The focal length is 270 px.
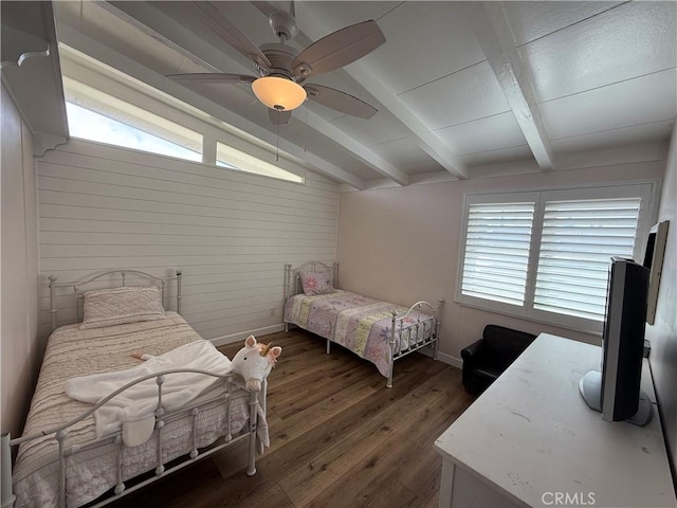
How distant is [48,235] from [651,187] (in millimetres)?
5057

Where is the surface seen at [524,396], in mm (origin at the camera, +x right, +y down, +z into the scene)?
(805, 617, 1154)

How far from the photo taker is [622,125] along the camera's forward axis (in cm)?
199

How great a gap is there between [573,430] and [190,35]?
9.80ft

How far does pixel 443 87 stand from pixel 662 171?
186 cm

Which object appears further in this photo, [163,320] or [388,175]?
[388,175]

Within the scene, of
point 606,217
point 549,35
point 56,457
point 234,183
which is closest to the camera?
point 56,457

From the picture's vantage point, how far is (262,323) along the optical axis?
3873 millimetres

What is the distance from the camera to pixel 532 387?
1.23m

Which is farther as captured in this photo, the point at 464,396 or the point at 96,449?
the point at 464,396

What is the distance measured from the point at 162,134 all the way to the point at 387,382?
359 centimetres

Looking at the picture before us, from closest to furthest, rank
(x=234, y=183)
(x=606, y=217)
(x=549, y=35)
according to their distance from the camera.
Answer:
1. (x=549, y=35)
2. (x=606, y=217)
3. (x=234, y=183)

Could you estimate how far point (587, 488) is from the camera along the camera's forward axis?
0.73 metres

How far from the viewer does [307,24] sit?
1518 millimetres

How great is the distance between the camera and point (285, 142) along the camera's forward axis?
128 inches

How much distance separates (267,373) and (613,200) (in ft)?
10.1

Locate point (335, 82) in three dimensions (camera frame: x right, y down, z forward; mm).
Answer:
(-21, -1338, 2072)

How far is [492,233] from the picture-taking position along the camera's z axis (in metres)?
2.95

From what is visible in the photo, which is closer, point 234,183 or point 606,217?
point 606,217

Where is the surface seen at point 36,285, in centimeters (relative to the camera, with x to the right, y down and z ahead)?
(-253, 26, 223)

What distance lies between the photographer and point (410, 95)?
6.73 ft

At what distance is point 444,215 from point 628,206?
5.10 feet

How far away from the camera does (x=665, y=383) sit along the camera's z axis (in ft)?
3.48
